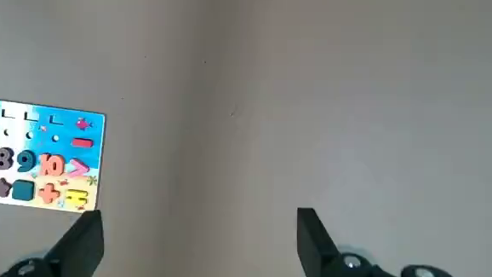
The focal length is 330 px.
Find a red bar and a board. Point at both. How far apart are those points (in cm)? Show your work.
Red bar: pixel (78, 142), depth: about 57.1 cm
Board: pixel (21, 153), depth: about 56.9 cm
Gap across the image: about 10.1 cm
Depth gap = 57.1 - 56.9 = 0.2 cm
Distance = sqrt(gap across the image^2 + depth gap^2) = sqrt(10.1^2 + 0.2^2) = 10.1 cm
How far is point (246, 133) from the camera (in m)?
0.581
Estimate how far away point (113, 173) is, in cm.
58.0
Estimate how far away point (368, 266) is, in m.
0.093
